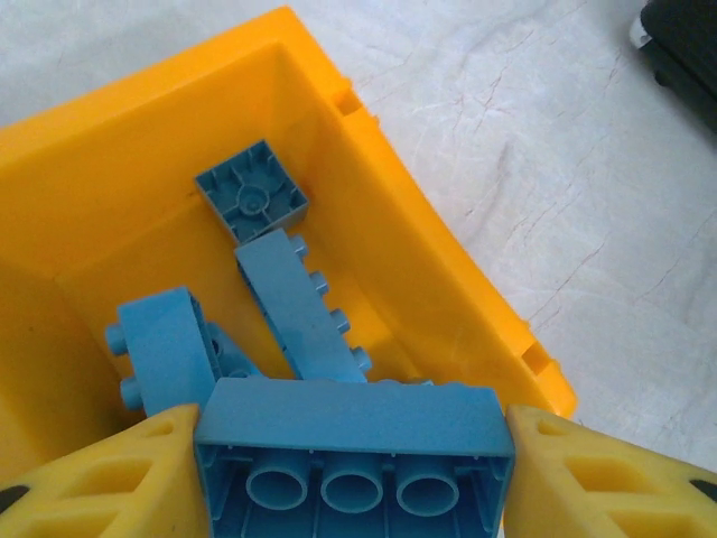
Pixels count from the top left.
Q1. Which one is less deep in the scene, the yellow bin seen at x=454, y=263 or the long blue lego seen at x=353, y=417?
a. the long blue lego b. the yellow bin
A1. a. the long blue lego

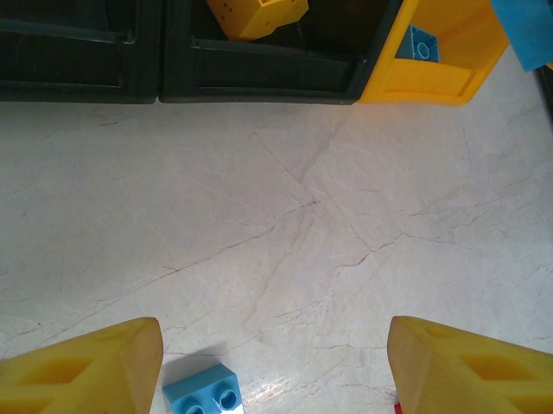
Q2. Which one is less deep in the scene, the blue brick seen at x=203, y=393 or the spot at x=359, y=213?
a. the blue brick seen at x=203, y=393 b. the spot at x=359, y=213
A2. a. the blue brick seen at x=203, y=393

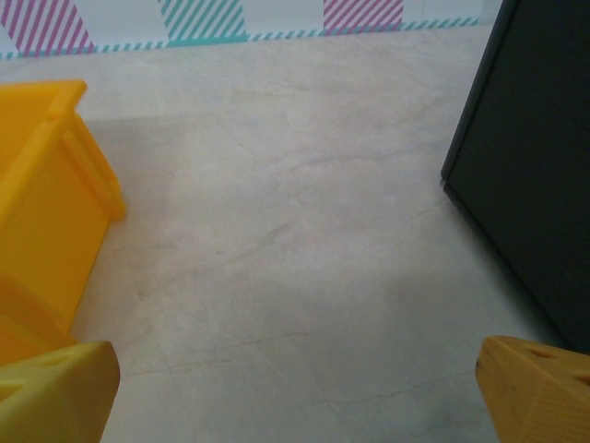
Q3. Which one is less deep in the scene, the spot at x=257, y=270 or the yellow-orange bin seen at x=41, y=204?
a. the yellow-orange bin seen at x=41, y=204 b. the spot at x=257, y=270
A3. a. the yellow-orange bin seen at x=41, y=204

